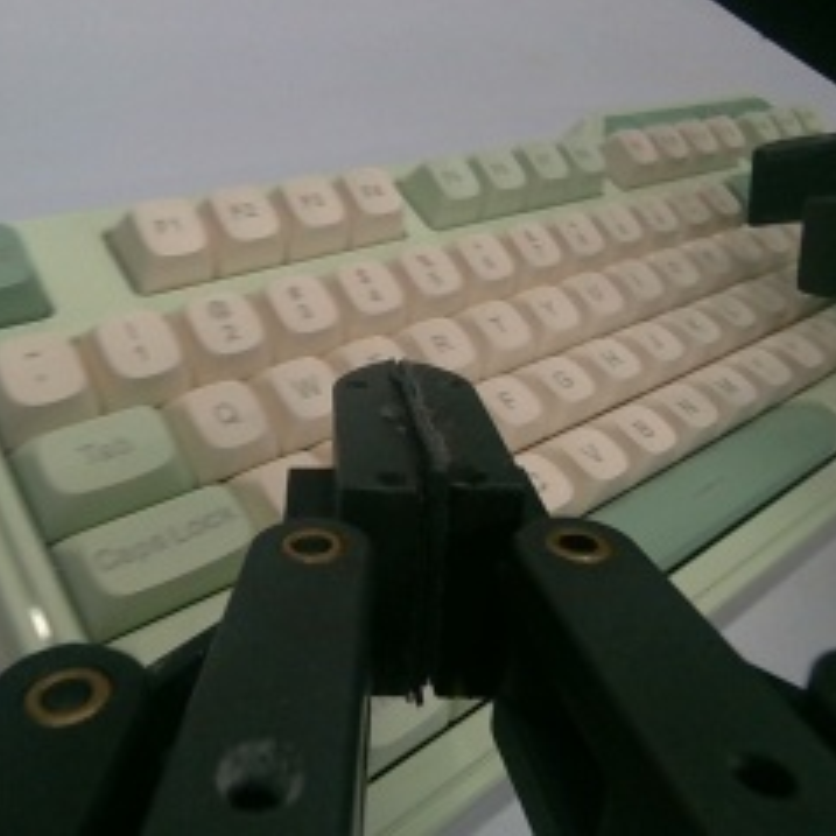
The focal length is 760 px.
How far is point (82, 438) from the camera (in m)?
0.13
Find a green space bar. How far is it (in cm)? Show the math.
Location: (676, 512)
Edges: (704, 451), (745, 520)
Size in pixels = sqrt((745 - 704)^2 + (520 - 451)^2) = 80 px
Real size: about 1.8 cm
Depth = focal length * real size / size in pixels = 760 * 1.8 / 80 = 17.1 cm
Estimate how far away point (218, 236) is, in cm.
16.7
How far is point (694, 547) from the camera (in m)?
0.16
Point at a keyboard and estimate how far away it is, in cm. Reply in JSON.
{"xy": [113, 348], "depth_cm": 13.9}
